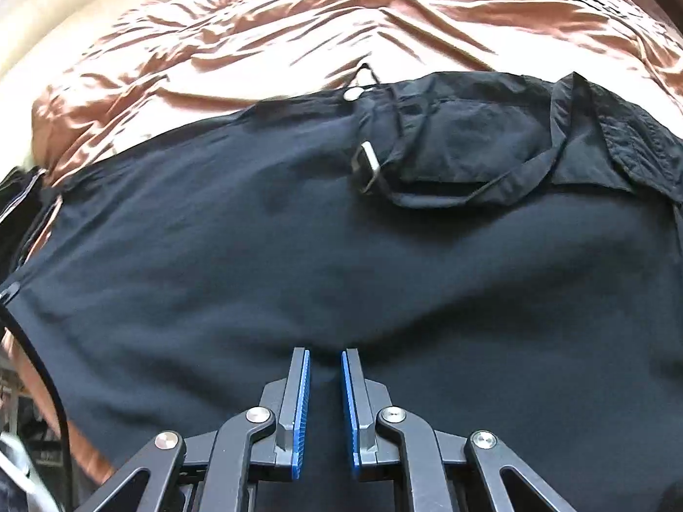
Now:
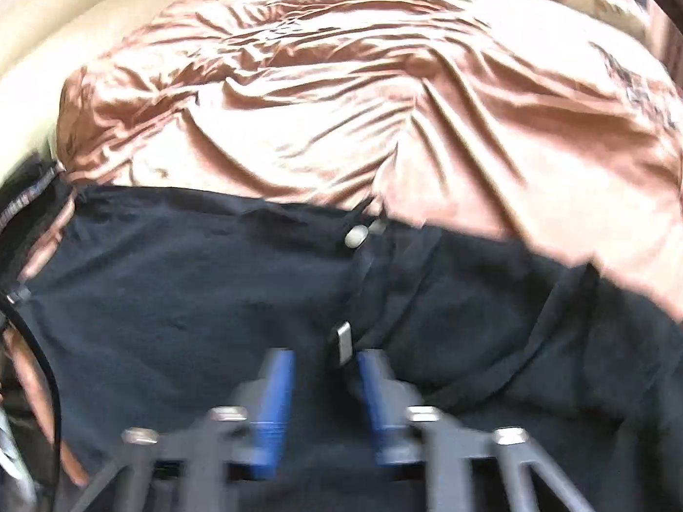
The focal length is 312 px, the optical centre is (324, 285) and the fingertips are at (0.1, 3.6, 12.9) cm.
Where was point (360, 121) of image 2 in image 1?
[330, 44]
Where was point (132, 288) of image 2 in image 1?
[130, 221]
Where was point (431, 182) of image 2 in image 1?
[410, 60]
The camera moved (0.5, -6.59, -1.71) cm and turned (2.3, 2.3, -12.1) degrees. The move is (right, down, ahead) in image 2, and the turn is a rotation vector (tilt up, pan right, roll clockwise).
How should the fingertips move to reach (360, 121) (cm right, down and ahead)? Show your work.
In image 1: (330, 44)
Lens distortion: too large to triangulate
Depth ≈ 27.3 cm
Right of the camera ≈ 3.5 cm
Down from the camera ≈ -16.1 cm
From the fingertips = (right, down, depth) − fingertips = (3.5, -16.1, 27.3) − (0.1, 3.6, 12.9) = (3.4, -19.7, 14.4) cm
Between the fingers? no
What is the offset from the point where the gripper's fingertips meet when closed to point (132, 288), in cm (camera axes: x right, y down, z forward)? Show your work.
In image 1: (130, 221)
Lens distortion: too large to triangulate
Depth ≈ 22.8 cm
Right of the camera ≈ -16.3 cm
Down from the camera ≈ 0.2 cm
From the fingertips = (right, down, depth) − fingertips = (-16.3, 0.2, 22.8) − (0.1, 3.6, 12.9) = (-16.4, -3.4, 9.9) cm
Between the fingers? no
